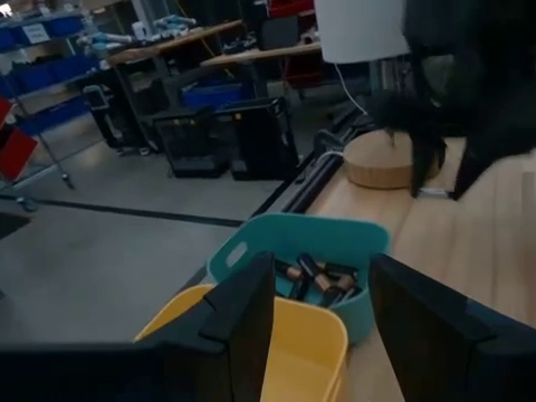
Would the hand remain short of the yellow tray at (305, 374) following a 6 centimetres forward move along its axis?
yep
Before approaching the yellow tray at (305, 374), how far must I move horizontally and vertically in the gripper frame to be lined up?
right 0.3 centimetres, then down 16.1 centimetres
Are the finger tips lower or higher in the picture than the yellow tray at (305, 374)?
higher
